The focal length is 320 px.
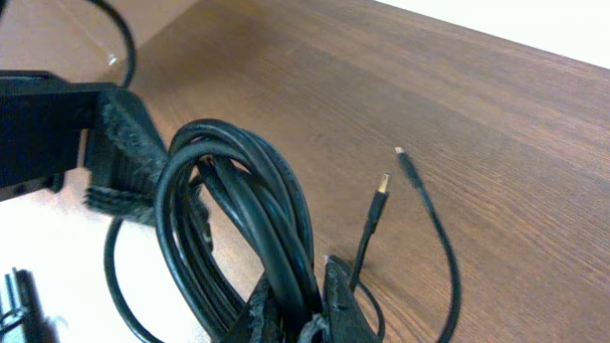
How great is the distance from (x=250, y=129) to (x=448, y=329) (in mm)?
378

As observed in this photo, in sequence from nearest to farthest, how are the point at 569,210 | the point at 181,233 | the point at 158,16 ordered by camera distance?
1. the point at 181,233
2. the point at 569,210
3. the point at 158,16

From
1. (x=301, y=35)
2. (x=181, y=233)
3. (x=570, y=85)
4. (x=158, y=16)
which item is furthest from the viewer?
(x=158, y=16)

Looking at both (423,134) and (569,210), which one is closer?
(569,210)

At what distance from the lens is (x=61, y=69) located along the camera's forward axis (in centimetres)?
69.1

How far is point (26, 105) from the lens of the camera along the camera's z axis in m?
0.13

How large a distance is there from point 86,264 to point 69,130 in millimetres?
417

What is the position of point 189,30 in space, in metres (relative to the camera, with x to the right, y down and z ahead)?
(-0.268, -0.329, 0.746)

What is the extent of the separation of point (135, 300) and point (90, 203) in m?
0.31

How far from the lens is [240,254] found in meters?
0.41

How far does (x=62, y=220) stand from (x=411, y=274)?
0.56 metres

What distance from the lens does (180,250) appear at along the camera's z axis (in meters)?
0.12

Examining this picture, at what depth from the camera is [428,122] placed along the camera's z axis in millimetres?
428

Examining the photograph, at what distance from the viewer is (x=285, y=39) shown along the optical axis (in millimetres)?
616

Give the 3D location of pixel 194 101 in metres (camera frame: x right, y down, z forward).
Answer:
(-0.205, -0.129, 0.599)

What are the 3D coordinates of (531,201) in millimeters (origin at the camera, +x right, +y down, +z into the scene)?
(241, 32, 340)

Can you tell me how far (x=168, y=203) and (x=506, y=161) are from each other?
0.38 metres

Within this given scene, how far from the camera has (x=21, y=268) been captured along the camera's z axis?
1.673ft

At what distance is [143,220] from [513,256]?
33.4 cm

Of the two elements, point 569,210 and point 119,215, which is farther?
point 569,210

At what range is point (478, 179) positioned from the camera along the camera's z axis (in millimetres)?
369

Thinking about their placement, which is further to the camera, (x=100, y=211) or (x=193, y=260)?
(x=100, y=211)

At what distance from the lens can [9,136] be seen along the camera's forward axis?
0.440 ft
